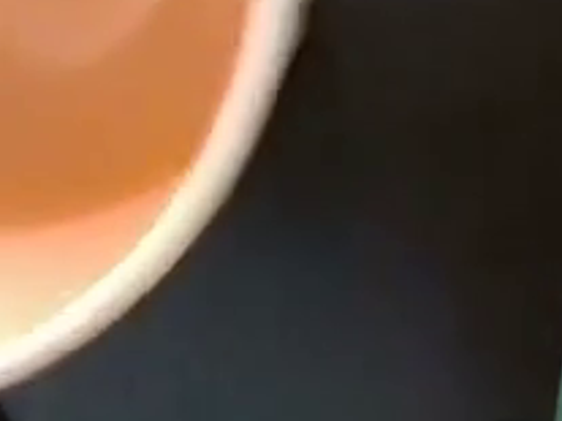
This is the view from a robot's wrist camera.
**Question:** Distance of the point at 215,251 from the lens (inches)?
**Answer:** Approximately 6.7 in.

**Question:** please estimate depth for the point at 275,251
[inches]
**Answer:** Approximately 6.7 in.

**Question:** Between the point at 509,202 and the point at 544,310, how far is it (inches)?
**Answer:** Approximately 0.9 in.

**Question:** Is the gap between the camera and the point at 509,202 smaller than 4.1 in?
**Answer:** No.

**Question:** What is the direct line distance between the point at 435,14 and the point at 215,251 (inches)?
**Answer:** Approximately 2.3 in.

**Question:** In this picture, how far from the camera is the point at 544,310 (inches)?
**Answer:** Approximately 6.6 in.

